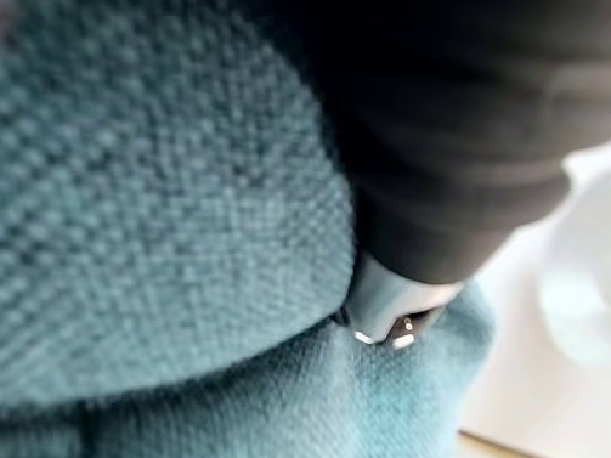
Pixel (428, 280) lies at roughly 0.07m from the camera.
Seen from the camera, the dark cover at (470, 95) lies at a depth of 0.05m.
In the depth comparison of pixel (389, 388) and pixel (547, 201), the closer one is pixel (547, 201).
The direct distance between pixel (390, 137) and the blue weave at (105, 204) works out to 0.05m.
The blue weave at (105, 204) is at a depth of 0.05m.
